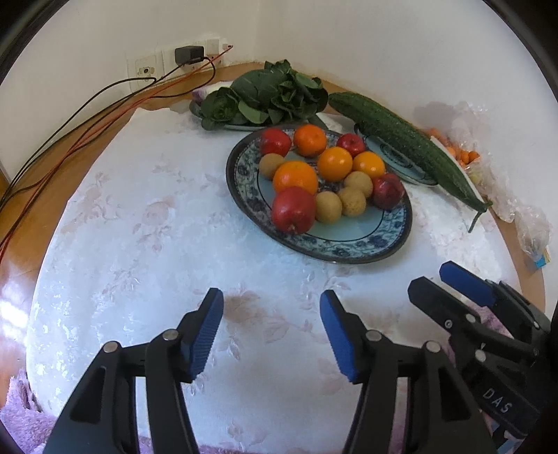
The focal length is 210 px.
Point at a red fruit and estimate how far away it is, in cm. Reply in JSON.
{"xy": [293, 209], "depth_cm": 13.3}
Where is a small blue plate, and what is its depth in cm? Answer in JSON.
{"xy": [400, 164], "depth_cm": 24.1}
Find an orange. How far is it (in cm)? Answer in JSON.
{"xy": [336, 161], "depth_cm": 17.2}
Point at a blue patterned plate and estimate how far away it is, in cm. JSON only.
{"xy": [367, 238], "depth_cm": 16.0}
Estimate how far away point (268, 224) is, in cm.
14.8
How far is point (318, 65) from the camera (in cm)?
43.8
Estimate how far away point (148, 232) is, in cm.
14.6
